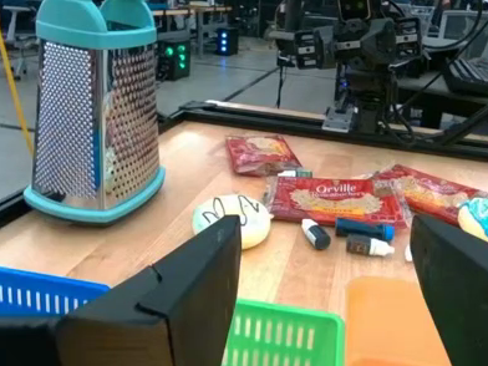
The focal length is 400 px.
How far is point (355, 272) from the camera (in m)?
0.402
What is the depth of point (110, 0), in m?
0.441
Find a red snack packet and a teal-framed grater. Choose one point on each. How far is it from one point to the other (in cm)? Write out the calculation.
Red snack packet: pixel (336, 197), depth ≈ 51.6 cm
Teal-framed grater: pixel (95, 92), depth ≈ 38.3 cm
Offset in the image plane ≈ 27.0 cm
Depth offset = 51.6 - 38.3 = 13.3 cm
Straight-line distance = √(offset in the image plane² + depth offset²) = √(27.0² + 13.3²) = 30.1 cm
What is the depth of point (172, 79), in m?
5.014
